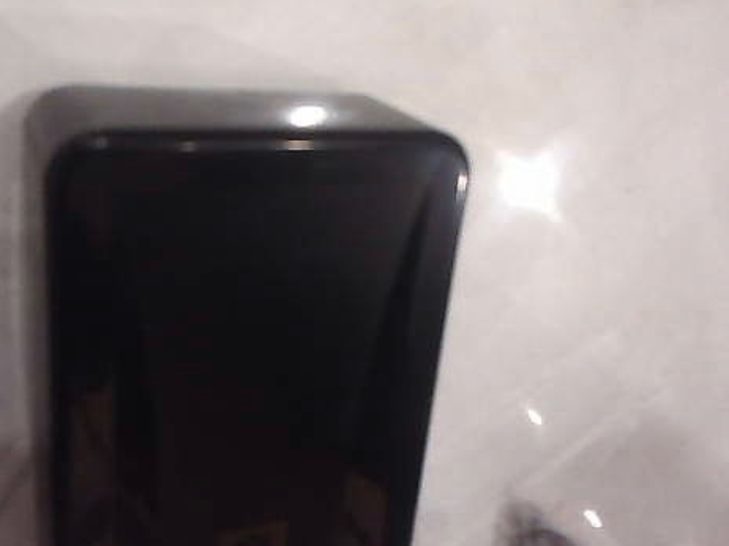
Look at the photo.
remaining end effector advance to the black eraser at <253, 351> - 5 mm
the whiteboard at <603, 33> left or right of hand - Right
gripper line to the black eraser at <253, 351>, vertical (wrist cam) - Up 23 mm
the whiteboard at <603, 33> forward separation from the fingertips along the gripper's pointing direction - 56 mm
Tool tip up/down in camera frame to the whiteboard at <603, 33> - Up
